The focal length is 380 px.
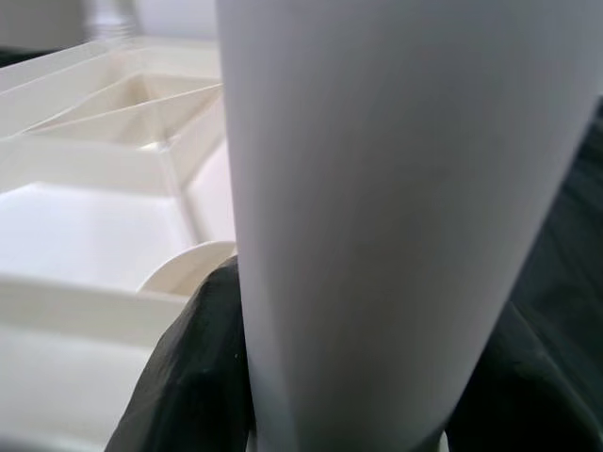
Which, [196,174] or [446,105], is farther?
[196,174]

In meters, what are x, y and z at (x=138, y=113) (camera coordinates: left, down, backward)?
(0.146, -0.096, -0.340)

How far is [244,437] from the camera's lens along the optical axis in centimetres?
6.1

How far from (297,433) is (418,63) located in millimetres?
57

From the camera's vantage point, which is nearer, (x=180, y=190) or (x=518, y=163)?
(x=518, y=163)

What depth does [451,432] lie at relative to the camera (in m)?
0.060

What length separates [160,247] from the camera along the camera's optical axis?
0.200 metres

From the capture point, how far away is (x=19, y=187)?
0.798 feet

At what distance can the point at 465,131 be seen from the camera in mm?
50

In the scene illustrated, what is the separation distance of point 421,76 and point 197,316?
0.048m

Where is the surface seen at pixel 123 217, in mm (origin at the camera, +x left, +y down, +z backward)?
(105, -2, -223)

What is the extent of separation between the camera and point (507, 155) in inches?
2.05

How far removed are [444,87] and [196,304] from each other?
5.0 centimetres

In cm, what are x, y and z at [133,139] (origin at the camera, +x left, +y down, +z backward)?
(13.8, -6.6, -31.0)

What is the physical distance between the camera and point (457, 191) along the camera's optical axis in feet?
0.175

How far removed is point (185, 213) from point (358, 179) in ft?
0.632

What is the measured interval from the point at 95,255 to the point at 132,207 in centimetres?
4.6

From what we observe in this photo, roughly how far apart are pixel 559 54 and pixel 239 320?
5.8 centimetres

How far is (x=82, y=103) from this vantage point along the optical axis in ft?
1.104

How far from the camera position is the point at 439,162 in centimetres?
5.2
